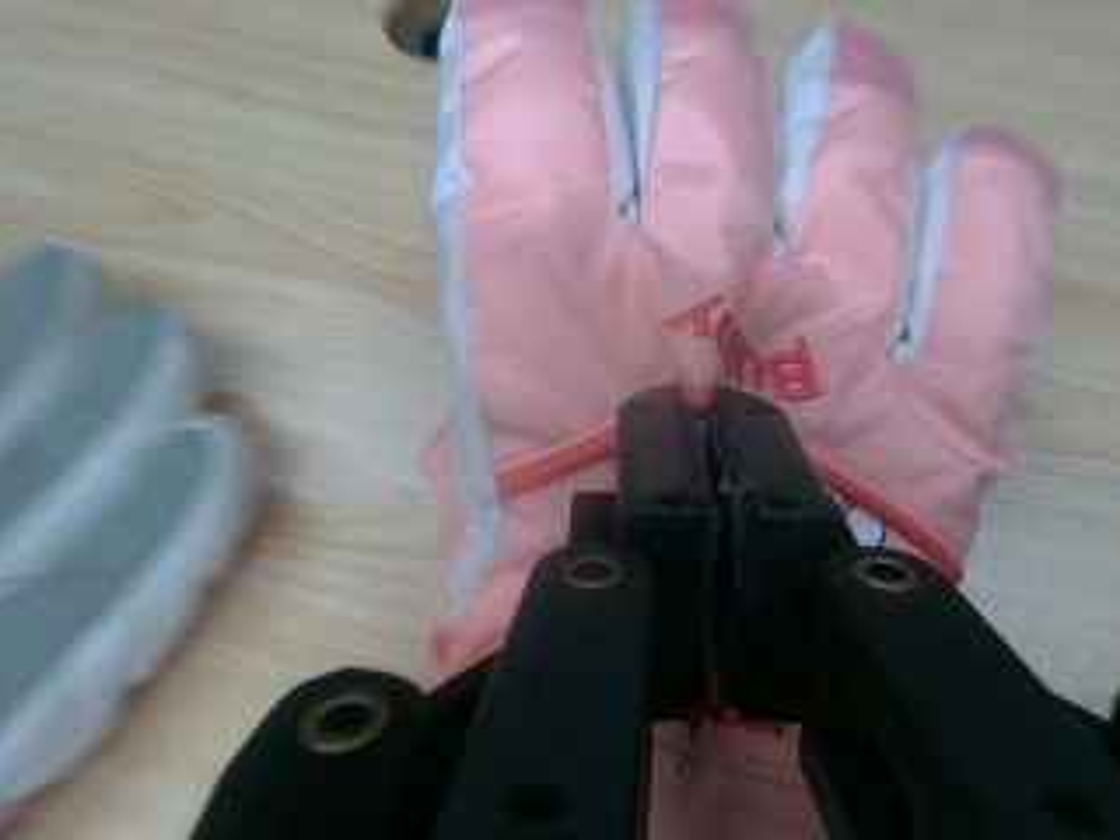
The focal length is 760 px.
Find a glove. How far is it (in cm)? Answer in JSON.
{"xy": [64, 491], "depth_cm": 14.9}
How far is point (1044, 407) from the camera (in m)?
0.178
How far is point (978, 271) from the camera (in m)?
0.142
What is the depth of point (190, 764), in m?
0.149
